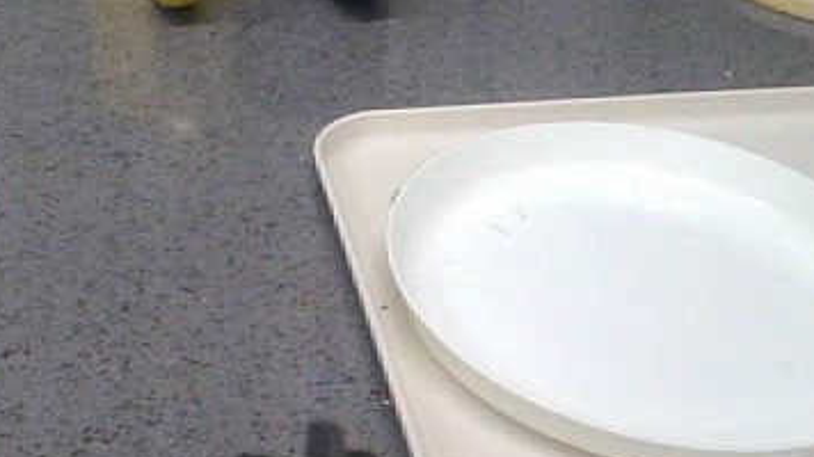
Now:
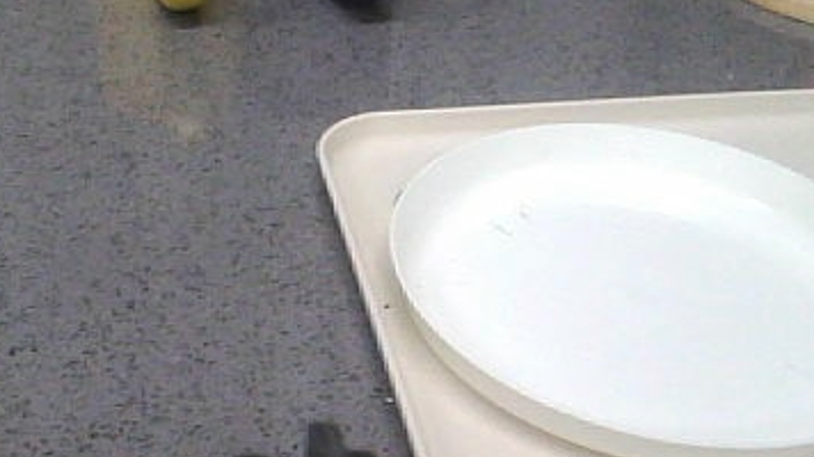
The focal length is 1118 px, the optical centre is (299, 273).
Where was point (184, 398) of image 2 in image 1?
[179, 401]
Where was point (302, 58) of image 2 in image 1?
[298, 56]
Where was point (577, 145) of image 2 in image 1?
[575, 143]
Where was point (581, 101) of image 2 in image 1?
[579, 99]
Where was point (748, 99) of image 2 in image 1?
[747, 97]
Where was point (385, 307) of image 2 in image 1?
[382, 308]
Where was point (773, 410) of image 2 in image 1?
[774, 412]
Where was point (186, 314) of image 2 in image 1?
[181, 315]
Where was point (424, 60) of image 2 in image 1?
[421, 58]
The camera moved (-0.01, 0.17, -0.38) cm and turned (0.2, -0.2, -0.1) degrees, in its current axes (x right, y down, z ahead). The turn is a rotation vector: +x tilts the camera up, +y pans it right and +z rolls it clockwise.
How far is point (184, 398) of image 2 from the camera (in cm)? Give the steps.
Same point in image 1: (179, 401)
Lens distortion: small
Corrected for the turn = (179, 401) rotated by (-0.2, 0.2, 0.1) degrees = (183, 405)
Parallax in y = 405 − 398 = 7 px, too small to triangulate
Depth ≈ 36.1 cm
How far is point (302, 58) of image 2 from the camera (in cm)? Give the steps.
Same point in image 1: (298, 56)
Lens distortion: small
Corrected for the turn = (298, 56) rotated by (-0.2, 0.2, 0.1) degrees = (302, 60)
Parallax in y = 60 − 58 = 2 px, too small to triangulate
Depth ≈ 55.6 cm
